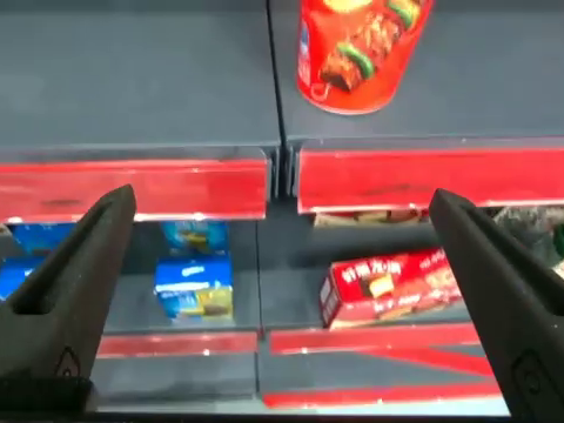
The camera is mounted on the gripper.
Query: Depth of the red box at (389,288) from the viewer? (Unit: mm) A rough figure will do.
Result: 504 mm
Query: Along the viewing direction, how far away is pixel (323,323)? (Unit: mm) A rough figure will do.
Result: 568 mm
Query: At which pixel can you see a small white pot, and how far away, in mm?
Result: I can't answer that: there isn't a small white pot in the photo.
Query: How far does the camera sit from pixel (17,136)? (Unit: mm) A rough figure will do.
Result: 222 mm
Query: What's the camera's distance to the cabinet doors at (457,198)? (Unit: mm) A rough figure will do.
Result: No cabinet doors in view, so I can't say.
